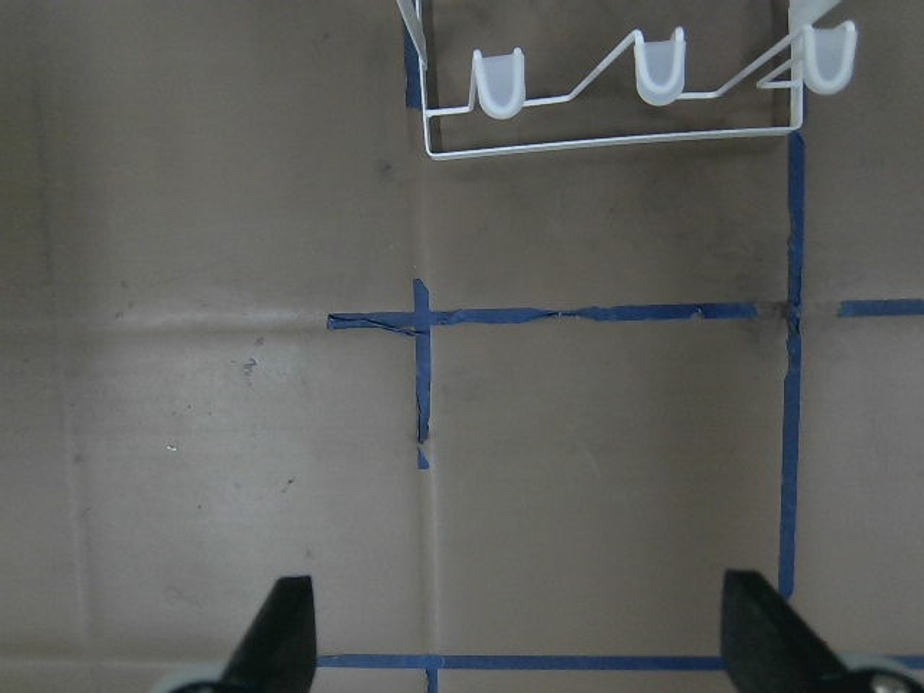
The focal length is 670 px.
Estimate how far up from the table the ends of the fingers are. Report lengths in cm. 28.7cm
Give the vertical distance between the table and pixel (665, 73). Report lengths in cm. 17.7cm
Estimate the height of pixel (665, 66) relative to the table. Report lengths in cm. 17.8cm
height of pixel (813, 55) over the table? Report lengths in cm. 17.3cm
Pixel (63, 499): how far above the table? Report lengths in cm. 0.0cm
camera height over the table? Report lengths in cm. 44.1cm
